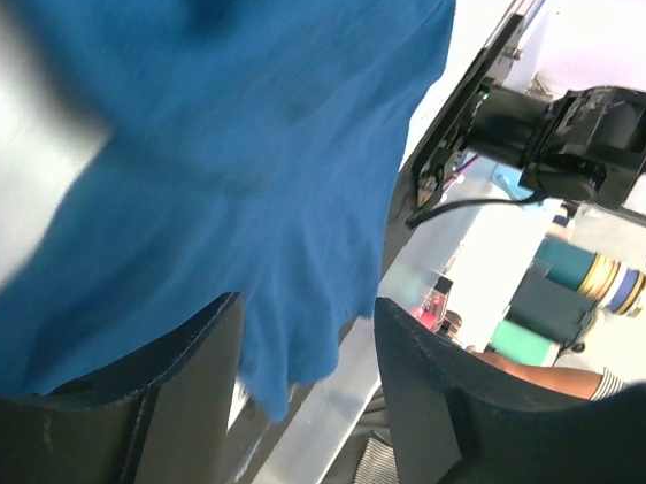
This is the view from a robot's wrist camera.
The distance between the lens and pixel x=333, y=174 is 22.9 cm.
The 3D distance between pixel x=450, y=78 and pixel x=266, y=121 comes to 22.8 cm.
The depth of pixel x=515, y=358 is 225.9 cm.
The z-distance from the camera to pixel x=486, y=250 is 234.0 cm.
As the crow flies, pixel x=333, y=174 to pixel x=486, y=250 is 227.2 cm.
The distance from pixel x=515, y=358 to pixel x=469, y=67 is 219.2 cm.
